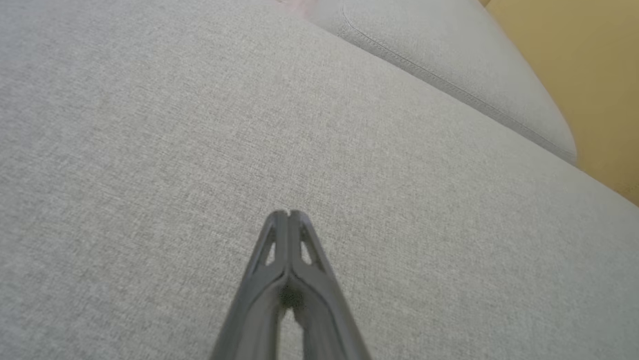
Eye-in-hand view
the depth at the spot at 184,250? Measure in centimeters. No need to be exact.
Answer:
Around 14 cm
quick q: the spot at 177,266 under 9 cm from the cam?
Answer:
No
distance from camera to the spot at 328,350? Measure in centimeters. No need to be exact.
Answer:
Around 6 cm
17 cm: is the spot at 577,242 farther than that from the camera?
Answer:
Yes
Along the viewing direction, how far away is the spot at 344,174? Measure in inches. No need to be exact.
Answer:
Around 9 in
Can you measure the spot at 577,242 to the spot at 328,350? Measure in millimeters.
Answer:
Around 313 mm
